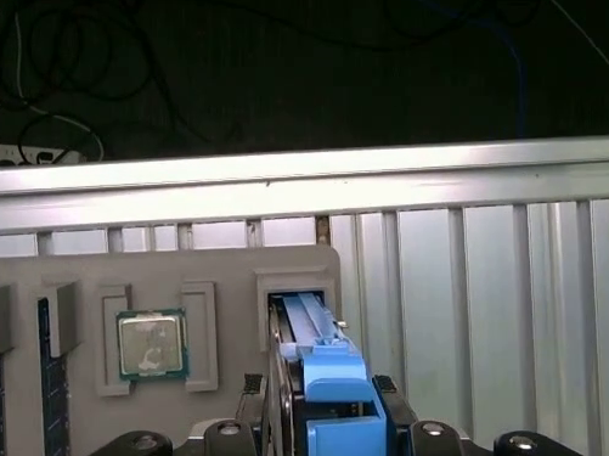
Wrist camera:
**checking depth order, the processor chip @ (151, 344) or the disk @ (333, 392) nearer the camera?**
the disk

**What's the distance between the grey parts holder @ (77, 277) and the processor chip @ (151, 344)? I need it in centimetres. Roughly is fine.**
6 cm

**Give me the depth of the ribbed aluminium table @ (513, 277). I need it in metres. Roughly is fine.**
0.29 m

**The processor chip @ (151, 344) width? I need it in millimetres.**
35 mm

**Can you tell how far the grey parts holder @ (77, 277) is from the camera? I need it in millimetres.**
264 mm

